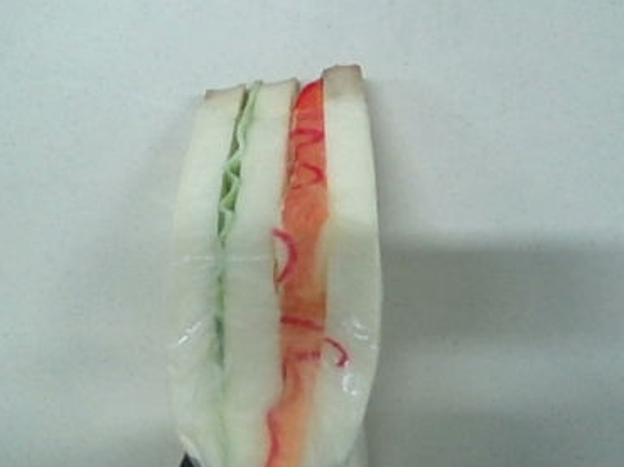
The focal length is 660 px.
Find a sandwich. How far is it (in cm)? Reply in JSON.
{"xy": [277, 294], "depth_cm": 13.6}
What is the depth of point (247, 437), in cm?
12.6
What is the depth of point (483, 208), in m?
0.198
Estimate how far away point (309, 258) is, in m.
0.139
